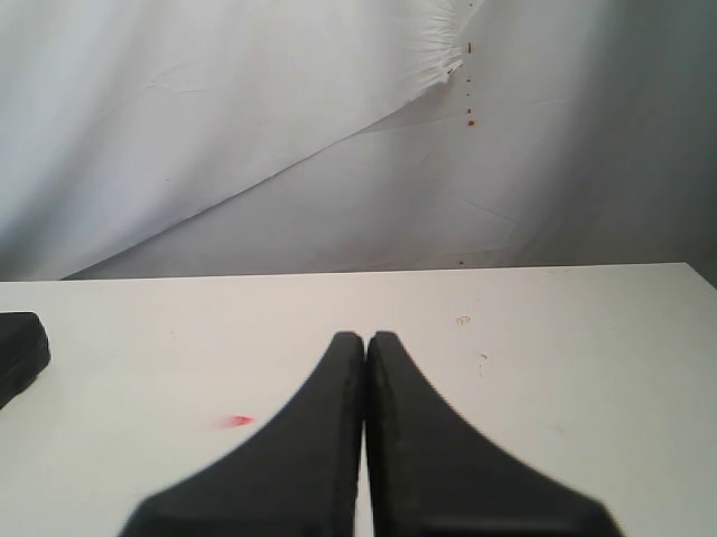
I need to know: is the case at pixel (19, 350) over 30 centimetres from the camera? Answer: Yes.
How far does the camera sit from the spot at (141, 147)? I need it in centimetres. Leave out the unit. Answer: 88.2
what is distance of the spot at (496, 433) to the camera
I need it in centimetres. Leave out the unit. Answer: 42.3
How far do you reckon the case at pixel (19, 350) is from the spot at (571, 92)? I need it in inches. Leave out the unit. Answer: 30.4
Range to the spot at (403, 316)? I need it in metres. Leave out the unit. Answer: 0.598
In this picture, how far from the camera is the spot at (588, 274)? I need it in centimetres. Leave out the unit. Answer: 66.0
